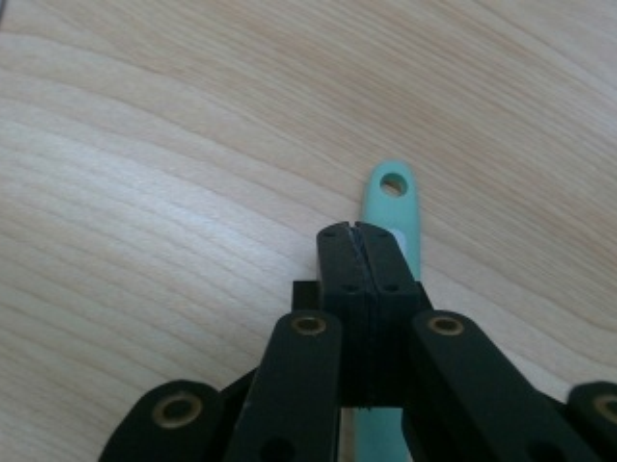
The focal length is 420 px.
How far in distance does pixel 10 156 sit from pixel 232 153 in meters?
0.06

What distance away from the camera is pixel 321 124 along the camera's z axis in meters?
0.13

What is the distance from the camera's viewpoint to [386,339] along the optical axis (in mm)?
77

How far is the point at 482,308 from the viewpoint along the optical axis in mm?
119

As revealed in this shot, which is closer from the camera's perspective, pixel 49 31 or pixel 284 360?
pixel 284 360

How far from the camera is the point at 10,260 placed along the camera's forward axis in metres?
0.11

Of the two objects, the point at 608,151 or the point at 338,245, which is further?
the point at 608,151

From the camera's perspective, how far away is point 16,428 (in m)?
0.10

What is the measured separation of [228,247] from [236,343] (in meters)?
0.03

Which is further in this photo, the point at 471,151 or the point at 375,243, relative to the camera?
the point at 471,151

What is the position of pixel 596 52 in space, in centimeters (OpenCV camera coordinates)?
(10.3, -6.4, 14.7)

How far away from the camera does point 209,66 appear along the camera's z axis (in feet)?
0.44

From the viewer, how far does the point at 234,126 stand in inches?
5.11

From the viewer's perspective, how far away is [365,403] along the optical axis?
0.259ft

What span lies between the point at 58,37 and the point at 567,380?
7.32 inches

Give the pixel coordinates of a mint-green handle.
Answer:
[394,193]

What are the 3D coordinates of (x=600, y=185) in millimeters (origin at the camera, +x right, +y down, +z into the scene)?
(94, -15, 132)

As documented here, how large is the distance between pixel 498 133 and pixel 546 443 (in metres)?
0.11
